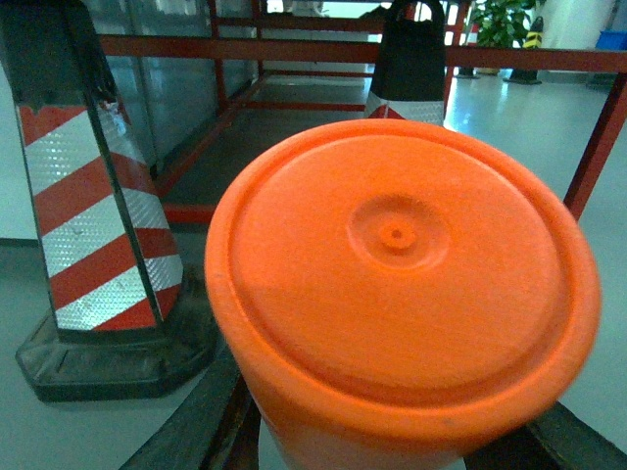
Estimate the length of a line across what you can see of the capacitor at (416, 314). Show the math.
Actual size ≈ 6.0 cm
Edge pixels: (322, 125), (482, 445)
Size in pixels = sqrt((482 - 322)^2 + (445 - 125)^2) = 358 px
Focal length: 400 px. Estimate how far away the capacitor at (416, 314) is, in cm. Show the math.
Distance from the camera = focal length * actual size / size in pixels = 400 * 6.0 / 358 = 6.7 cm
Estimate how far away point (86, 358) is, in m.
0.716
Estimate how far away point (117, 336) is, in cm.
73.2
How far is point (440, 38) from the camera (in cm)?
61.8
